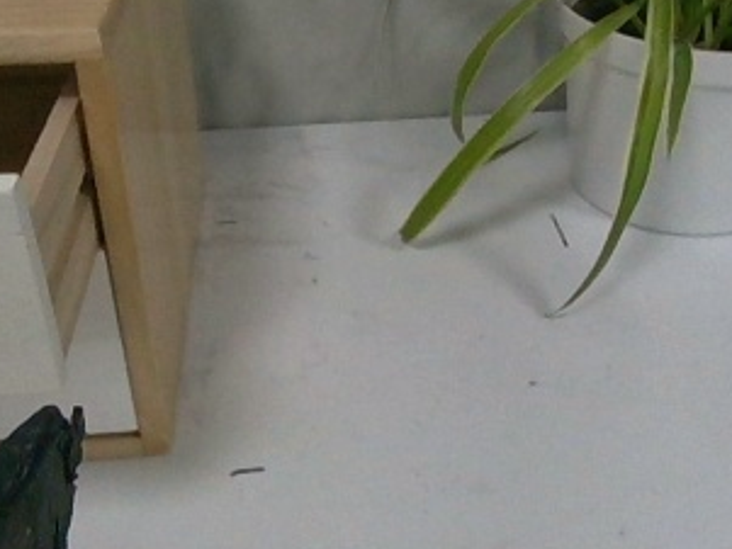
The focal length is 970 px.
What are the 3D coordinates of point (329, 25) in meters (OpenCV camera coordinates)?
(-0.027, -0.183, 0.697)

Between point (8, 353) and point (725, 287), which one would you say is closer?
point (8, 353)

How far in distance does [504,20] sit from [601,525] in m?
0.324

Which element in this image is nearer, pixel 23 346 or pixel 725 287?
pixel 23 346

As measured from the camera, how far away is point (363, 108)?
742 millimetres

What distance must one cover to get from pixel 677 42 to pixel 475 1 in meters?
0.190

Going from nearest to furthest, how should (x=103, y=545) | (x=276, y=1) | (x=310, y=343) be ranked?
(x=103, y=545) → (x=310, y=343) → (x=276, y=1)

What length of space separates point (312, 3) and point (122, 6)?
30.5 centimetres

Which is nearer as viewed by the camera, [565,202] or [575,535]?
[575,535]

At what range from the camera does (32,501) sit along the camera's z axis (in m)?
0.092

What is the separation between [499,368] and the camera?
525 millimetres

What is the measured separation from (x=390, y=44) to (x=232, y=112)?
0.130m

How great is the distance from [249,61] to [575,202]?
0.845 feet

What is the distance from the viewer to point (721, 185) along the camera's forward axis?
23.60 inches

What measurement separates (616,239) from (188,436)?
0.265 meters

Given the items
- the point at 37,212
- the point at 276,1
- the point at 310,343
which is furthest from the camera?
the point at 276,1

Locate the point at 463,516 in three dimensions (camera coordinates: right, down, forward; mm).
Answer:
(43, 108, 445)

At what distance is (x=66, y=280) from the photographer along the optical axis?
32.1 cm

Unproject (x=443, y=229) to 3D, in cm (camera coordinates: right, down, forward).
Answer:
(5.0, -3.0, 62.8)

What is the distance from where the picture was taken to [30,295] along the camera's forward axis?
0.959ft

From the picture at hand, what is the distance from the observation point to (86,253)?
36.0 cm

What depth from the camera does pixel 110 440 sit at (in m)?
0.463

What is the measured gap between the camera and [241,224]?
2.080 feet
